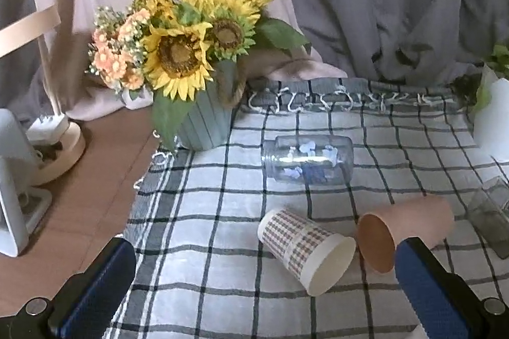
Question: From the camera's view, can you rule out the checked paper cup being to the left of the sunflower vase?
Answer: yes

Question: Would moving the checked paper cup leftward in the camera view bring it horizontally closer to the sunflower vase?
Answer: yes

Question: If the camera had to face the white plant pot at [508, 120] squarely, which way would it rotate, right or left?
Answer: right

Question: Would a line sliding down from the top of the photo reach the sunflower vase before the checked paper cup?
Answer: yes

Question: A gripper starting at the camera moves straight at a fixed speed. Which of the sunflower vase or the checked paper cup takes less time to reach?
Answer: the checked paper cup

